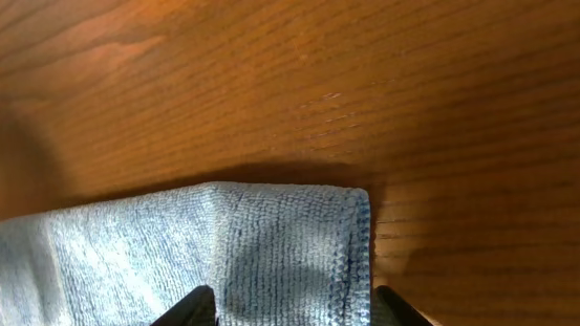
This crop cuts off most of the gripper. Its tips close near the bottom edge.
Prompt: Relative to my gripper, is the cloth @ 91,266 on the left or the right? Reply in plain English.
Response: To reach the cloth @ 91,266, the hand has to go left.

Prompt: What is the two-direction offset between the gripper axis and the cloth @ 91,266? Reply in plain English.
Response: The sideways and vertical offset from the gripper's axis to the cloth @ 91,266 is 98 mm to the left and 33 mm down.

